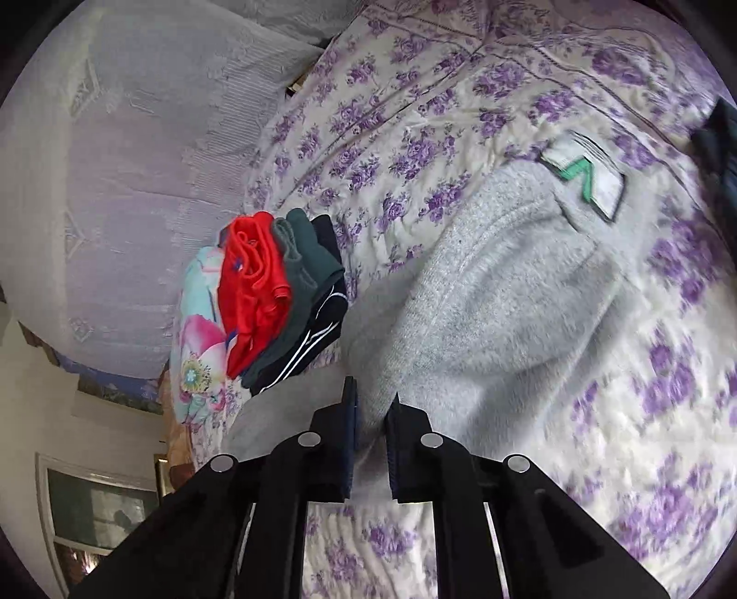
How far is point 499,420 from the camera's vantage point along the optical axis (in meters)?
0.153

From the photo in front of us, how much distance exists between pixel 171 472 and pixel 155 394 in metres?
0.798

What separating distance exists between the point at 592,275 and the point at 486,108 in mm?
228

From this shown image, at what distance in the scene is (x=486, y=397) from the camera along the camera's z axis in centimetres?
16.0

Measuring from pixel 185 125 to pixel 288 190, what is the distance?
0.951 feet

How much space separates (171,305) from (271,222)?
0.783 meters

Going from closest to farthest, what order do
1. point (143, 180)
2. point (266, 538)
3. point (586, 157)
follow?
point (266, 538) < point (586, 157) < point (143, 180)

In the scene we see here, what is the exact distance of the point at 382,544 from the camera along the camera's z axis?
20.7 cm

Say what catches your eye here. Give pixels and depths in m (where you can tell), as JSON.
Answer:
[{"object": "pants", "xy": [498, 300], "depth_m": 0.143}, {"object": "pale lilac cover", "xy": [137, 184]}]

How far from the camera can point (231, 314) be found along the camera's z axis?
42.7 centimetres

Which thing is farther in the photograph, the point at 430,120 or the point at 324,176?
the point at 324,176

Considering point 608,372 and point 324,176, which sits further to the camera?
point 324,176

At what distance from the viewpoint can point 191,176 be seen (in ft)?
1.689

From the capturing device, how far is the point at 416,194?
289mm

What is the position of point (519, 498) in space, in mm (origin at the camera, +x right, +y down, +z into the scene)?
(37, 45, 52)

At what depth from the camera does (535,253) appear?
0.462ft

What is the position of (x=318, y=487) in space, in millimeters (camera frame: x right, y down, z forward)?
(-14, 47, 65)

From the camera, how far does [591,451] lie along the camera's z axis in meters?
0.119
